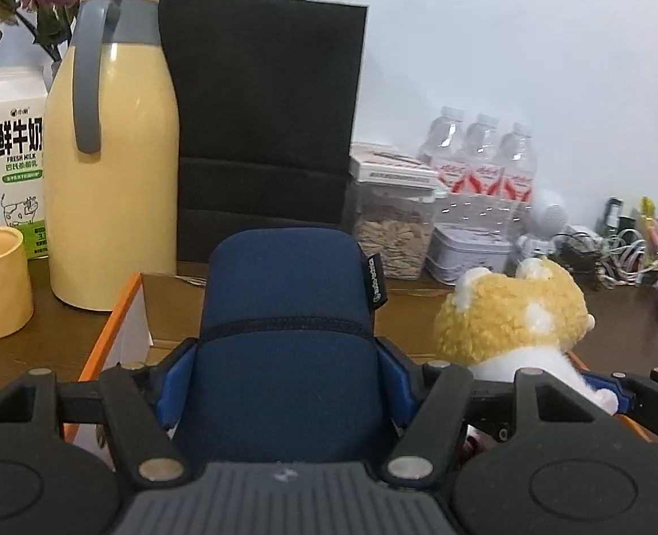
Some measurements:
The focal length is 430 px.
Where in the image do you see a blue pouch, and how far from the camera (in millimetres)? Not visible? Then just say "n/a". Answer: 284,316, 133 millimeters
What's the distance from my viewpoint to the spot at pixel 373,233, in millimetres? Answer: ~516 millimeters.
